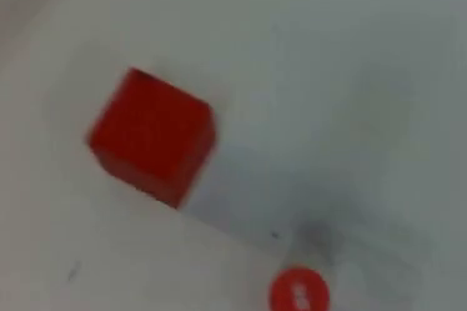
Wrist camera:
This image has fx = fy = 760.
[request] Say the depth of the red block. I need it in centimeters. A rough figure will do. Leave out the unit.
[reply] 39
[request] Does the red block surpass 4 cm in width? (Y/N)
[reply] Y
